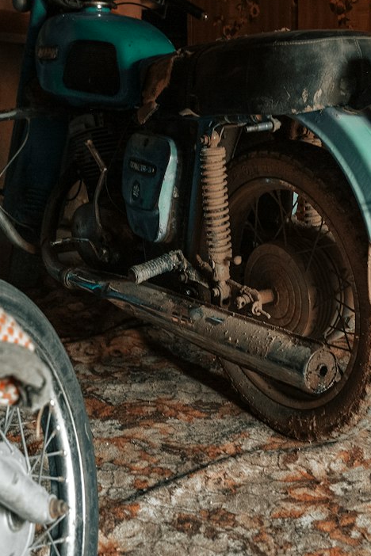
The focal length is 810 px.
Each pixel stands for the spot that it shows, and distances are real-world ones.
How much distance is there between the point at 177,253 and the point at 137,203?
19 centimetres

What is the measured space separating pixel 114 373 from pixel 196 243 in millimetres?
609

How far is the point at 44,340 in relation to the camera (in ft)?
4.35

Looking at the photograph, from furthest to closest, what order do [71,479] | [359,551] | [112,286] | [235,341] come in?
[112,286] > [235,341] > [359,551] > [71,479]

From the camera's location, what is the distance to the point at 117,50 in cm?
227

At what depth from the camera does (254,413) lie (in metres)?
2.22

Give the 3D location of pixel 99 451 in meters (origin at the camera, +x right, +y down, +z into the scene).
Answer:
(-0.21, 0.43, 2.06)

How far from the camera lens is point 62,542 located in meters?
1.30

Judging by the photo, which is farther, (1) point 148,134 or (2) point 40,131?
(2) point 40,131

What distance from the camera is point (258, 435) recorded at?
83.8 inches

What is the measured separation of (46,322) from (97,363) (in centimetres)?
127

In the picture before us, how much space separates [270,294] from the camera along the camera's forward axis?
2161 millimetres

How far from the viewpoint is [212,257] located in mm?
2062

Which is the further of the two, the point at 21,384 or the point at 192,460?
the point at 192,460

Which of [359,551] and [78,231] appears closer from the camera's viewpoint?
[359,551]

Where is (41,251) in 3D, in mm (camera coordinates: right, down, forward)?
(-453, -88, 2562)

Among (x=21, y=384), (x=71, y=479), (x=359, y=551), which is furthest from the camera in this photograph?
(x=359, y=551)

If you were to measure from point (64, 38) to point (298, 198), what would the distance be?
0.87 metres

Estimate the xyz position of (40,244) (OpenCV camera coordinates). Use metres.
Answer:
(-0.46, -0.11, 2.58)

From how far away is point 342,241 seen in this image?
1835 mm

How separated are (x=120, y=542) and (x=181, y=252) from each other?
772 mm

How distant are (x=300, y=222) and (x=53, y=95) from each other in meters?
0.93

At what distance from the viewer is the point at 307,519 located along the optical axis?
5.74 ft
